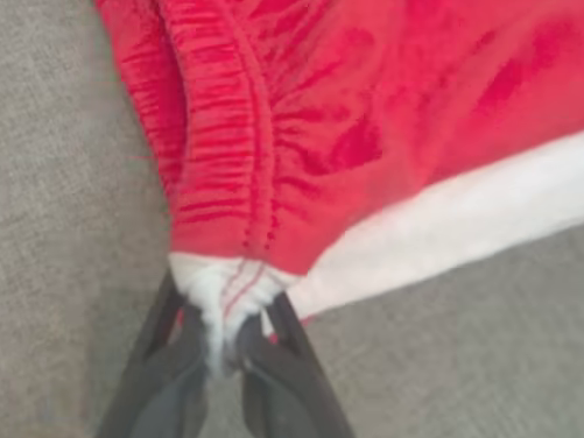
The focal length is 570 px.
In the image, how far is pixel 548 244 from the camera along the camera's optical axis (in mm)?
190

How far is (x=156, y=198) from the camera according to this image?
6.43 inches

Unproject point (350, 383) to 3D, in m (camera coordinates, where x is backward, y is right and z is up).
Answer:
(-0.159, 0.015, -0.044)

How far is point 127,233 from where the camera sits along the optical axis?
0.16 metres

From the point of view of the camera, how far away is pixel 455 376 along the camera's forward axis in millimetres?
168

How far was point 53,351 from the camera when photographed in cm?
14.3

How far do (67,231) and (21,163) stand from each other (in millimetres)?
25

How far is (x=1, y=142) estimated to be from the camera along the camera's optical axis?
0.16m

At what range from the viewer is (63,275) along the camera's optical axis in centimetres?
15.0

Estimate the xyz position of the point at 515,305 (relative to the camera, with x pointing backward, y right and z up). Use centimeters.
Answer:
(-18.0, 6.5, -2.6)

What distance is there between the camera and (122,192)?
16.1 centimetres

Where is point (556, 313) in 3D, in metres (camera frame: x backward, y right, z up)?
(-0.183, 0.078, -0.028)

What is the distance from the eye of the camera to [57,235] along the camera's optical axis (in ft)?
0.50
